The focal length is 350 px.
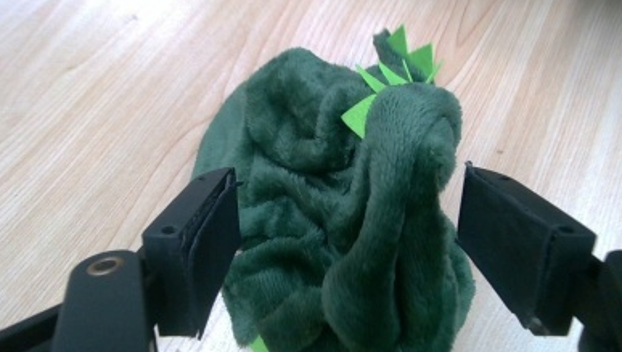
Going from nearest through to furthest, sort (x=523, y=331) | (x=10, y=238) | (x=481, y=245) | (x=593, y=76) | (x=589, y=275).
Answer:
1. (x=589, y=275)
2. (x=481, y=245)
3. (x=523, y=331)
4. (x=10, y=238)
5. (x=593, y=76)

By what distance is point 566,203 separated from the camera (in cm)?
19.9

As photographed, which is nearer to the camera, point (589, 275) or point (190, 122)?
point (589, 275)

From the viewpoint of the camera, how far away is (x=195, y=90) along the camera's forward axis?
0.227m

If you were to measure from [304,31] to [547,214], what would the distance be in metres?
0.206

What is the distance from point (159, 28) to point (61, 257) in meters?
0.161

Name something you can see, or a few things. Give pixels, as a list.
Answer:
- toy (343, 219)

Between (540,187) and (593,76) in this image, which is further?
(593,76)

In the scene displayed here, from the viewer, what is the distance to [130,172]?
0.689ft

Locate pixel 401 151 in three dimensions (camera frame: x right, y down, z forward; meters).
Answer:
(0.021, -0.006, 0.079)

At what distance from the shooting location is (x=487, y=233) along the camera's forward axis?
0.089 m

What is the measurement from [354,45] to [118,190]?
17.6 centimetres

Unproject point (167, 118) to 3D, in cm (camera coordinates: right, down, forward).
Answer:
(-9.1, -3.7, 22.1)

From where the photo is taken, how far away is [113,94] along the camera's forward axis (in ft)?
0.746

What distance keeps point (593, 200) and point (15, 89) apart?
0.368 meters

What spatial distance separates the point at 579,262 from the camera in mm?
67

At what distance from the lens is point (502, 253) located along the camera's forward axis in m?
0.083

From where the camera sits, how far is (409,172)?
0.080 meters
